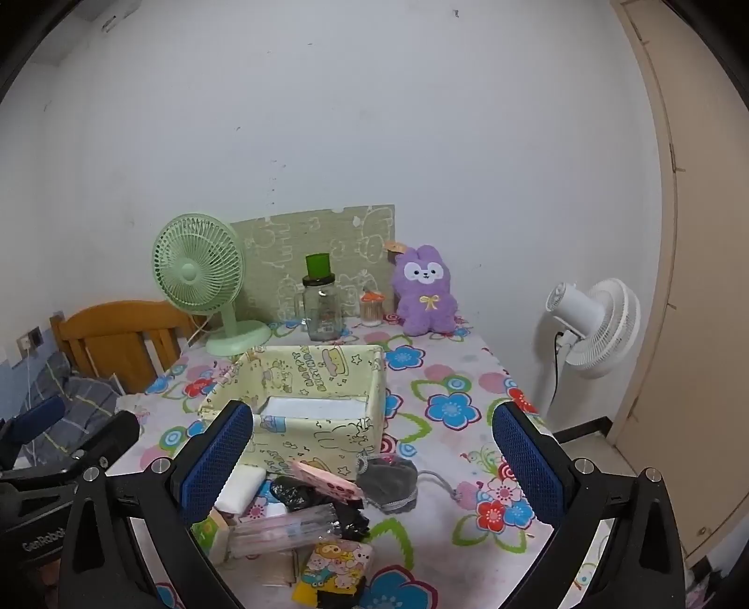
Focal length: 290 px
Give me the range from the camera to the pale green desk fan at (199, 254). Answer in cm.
44.9 centimetres.
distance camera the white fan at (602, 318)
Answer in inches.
22.3 inches.
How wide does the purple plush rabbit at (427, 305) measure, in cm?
11.3 centimetres.
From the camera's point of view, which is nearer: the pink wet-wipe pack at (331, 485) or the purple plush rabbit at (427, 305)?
The pink wet-wipe pack.
